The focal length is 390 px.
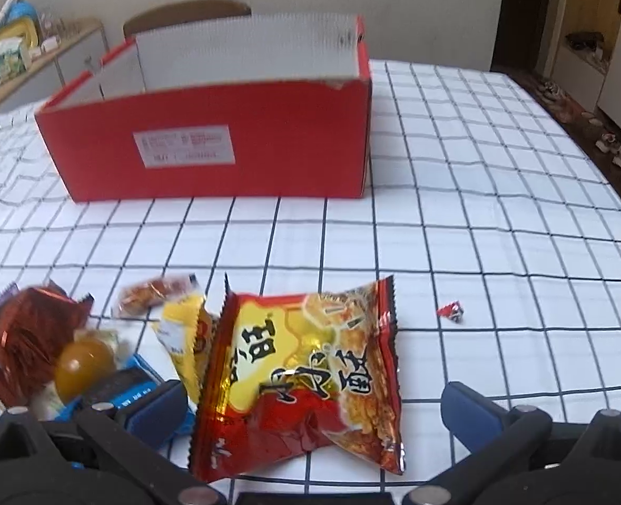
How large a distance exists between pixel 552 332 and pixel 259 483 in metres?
0.205

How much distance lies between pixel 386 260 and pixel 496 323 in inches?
3.44

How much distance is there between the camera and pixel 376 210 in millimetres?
306

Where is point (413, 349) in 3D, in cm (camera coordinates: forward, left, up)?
(22.1, -6.1, -5.6)

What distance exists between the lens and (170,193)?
32.5 cm

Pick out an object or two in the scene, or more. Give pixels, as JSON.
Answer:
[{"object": "red-and-yellow bag", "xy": [309, 377]}]

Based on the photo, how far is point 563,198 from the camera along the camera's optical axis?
0.320 m

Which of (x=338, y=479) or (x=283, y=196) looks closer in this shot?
(x=338, y=479)

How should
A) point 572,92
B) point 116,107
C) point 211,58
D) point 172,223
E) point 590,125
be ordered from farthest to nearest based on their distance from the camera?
point 572,92 → point 590,125 → point 211,58 → point 172,223 → point 116,107

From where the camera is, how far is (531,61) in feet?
8.081

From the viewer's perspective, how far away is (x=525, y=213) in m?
0.303

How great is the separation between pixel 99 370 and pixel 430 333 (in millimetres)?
198

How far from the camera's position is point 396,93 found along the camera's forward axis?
46.2 centimetres

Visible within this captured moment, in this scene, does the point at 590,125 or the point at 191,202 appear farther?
the point at 590,125

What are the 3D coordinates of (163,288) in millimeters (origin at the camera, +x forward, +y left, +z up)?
(252, 99, -23)

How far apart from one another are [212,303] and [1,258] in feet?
0.799

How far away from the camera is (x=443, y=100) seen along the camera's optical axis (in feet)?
1.483

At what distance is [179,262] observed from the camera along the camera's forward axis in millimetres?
278
